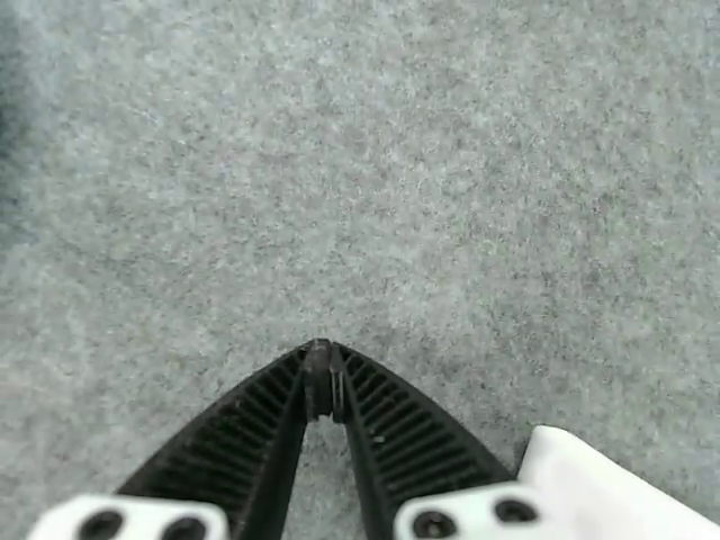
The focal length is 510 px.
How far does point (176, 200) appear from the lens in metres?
0.15

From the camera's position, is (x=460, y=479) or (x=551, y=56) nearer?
(x=460, y=479)

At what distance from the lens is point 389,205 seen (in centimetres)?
16.4

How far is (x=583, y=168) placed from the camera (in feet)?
0.58

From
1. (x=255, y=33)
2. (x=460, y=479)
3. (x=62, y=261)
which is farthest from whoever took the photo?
(x=255, y=33)

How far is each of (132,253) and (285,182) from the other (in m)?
0.05

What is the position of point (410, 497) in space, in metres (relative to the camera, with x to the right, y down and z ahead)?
(0.010, 0.036, 0.080)

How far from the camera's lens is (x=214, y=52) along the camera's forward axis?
16.0 cm

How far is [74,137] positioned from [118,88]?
20 mm

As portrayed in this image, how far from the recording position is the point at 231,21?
0.16 meters

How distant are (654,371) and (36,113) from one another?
0.21 m

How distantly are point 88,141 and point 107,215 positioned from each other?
0.075 ft

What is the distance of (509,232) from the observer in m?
0.17

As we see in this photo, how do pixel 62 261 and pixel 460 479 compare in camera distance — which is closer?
pixel 460 479

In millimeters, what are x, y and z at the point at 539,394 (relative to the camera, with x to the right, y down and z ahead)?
(61, 41, 164)

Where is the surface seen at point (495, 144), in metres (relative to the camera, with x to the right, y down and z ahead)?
(0.050, -0.041, 0.173)

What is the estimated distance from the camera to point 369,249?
160 mm

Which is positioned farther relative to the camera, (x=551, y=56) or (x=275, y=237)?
(x=551, y=56)

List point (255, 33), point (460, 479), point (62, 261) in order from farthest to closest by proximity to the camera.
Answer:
point (255, 33) → point (62, 261) → point (460, 479)

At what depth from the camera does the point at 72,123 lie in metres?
0.15

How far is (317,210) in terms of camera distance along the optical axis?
15.9 centimetres

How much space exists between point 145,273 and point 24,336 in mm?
35

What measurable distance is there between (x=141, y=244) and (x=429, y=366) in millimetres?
93
